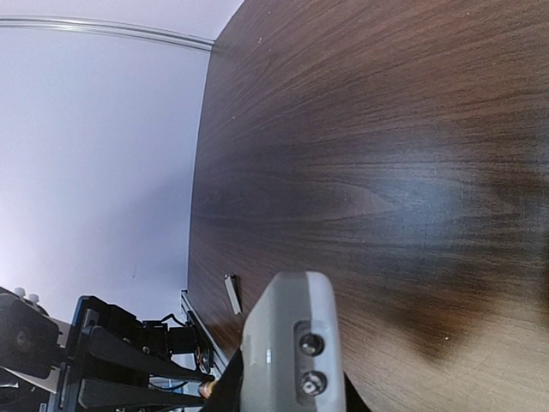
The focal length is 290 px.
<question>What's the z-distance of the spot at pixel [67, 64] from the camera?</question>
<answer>585 mm</answer>
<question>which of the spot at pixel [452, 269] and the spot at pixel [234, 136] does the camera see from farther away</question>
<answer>the spot at pixel [234, 136]</answer>
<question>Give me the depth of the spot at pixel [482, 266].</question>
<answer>126 mm</answer>
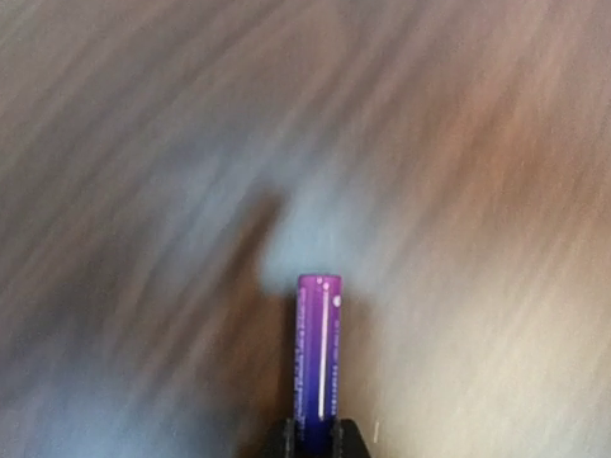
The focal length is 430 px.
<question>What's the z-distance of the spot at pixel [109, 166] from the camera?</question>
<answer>108 mm</answer>
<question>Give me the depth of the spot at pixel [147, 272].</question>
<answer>104 mm</answer>
